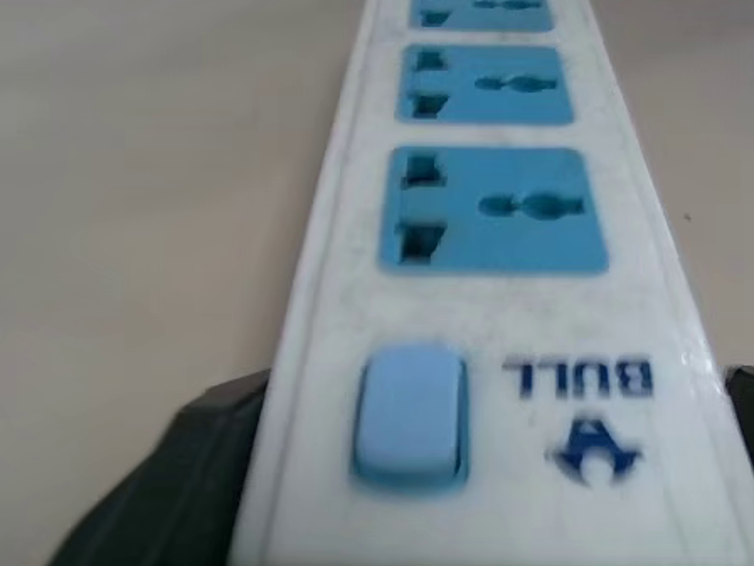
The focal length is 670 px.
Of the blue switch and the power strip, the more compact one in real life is the blue switch.
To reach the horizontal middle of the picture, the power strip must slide left.
